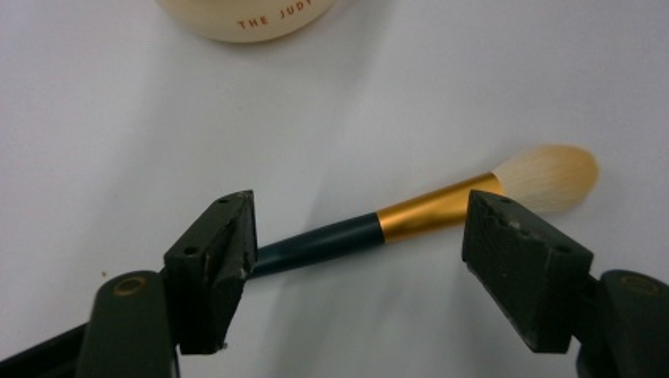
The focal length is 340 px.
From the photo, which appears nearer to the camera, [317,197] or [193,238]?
[193,238]

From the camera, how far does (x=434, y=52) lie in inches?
6.10

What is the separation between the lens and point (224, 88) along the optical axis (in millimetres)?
161

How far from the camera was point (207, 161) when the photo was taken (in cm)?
15.3

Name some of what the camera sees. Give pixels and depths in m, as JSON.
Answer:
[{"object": "makeup brush", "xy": [395, 226], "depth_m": 0.128}, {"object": "cream ringed holder", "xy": [253, 19], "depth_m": 0.140}]

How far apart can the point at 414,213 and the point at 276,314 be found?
0.216 ft

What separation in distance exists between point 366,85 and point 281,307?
10.2 cm

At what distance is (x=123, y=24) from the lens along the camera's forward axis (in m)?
0.176

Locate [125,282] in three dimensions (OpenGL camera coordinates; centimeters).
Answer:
(-4.0, -1.8, -6.4)

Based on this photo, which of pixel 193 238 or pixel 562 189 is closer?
pixel 193 238

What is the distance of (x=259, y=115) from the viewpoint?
0.156m

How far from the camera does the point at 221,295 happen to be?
7.2cm

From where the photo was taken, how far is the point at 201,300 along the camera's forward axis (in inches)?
2.63

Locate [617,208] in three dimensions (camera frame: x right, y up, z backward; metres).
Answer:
(0.109, -0.007, -0.131)

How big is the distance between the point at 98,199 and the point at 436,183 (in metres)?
0.149

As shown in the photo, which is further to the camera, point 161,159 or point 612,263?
point 161,159

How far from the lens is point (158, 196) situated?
0.495ft

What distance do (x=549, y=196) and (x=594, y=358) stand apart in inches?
2.97
